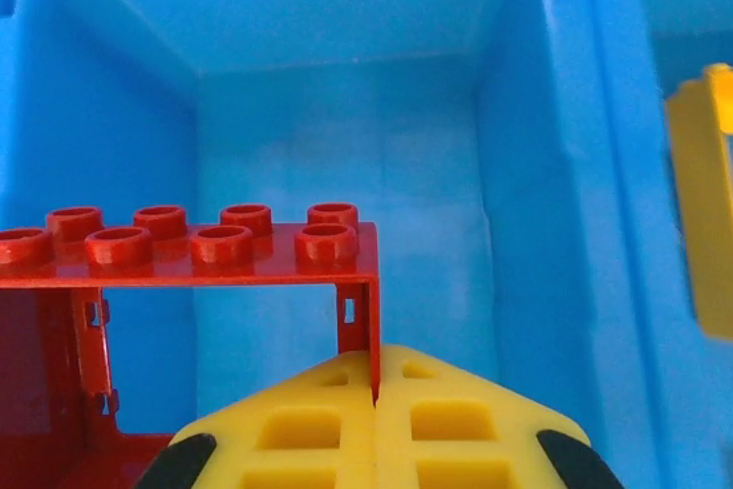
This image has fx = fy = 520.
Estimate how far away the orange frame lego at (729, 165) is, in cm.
19.4
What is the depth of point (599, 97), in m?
0.116
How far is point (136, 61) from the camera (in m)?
0.187
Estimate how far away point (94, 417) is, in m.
0.104
